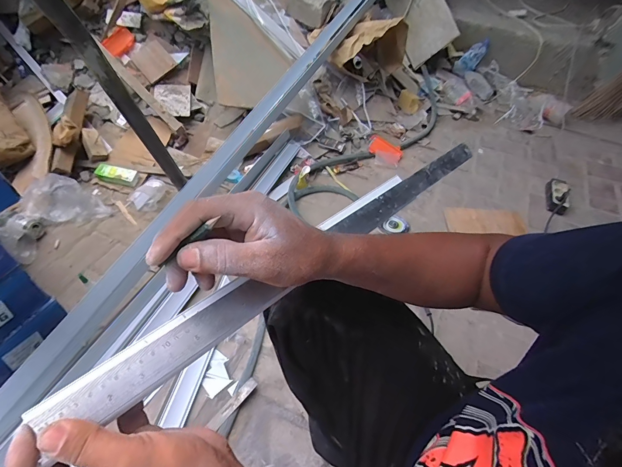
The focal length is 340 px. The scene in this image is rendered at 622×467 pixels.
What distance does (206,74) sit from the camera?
1411 millimetres

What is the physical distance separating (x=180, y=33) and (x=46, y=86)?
61.4 cm

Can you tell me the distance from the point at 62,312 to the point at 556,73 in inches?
100.41

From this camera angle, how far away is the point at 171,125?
1376 mm

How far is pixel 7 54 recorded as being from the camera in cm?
139.8

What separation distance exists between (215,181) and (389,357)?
964 mm

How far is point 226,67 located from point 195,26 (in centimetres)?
18.0

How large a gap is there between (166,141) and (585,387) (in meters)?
1.449

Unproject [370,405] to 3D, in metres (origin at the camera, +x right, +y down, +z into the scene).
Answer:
(0.071, 0.206, 0.405)

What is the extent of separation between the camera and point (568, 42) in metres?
1.960

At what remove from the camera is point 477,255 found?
0.385m

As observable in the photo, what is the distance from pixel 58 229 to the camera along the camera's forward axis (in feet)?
3.546

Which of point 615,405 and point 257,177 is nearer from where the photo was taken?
point 615,405

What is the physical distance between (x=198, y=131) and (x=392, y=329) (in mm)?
1287

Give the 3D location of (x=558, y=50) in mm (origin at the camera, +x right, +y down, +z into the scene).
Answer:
(1441, -1064, 1975)

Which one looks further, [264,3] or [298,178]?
[264,3]

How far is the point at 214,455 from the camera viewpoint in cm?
26.0

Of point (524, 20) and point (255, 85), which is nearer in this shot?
point (255, 85)

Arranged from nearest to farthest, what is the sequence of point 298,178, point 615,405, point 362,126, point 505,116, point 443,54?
point 615,405 → point 298,178 → point 362,126 → point 505,116 → point 443,54

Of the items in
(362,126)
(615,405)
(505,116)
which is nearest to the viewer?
(615,405)

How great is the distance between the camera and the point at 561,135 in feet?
5.409

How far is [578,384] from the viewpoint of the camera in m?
0.307

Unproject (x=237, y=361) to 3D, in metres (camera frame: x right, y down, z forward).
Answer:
(-0.179, 0.311, 0.822)
